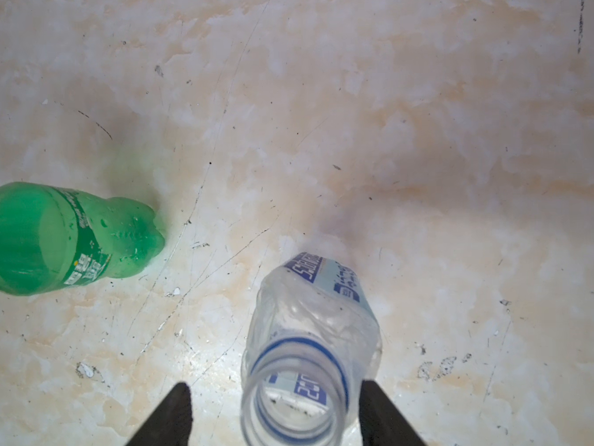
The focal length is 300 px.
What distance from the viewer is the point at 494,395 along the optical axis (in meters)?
0.217

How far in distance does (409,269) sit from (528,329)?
3.39 inches

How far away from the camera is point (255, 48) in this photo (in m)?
0.254

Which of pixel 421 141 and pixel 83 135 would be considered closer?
pixel 421 141

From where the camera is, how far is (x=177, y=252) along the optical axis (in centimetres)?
25.5

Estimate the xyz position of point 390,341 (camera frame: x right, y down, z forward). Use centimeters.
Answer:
(7.0, 8.4, 22.8)

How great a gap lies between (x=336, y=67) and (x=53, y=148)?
277mm

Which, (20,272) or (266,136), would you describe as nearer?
(20,272)

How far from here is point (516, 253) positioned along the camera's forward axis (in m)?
0.220

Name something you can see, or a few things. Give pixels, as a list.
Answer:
- clear bottle (312,313)

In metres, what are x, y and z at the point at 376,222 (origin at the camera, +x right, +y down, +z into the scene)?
(0.060, 0.000, 0.234)

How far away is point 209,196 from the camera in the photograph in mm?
253

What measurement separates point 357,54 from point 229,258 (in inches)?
7.24

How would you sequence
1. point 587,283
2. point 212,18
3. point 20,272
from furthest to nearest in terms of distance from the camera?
point 212,18, point 587,283, point 20,272

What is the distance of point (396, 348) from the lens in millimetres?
227

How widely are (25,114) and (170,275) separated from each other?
21.9 centimetres

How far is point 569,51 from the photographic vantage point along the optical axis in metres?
0.222

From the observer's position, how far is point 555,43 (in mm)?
224
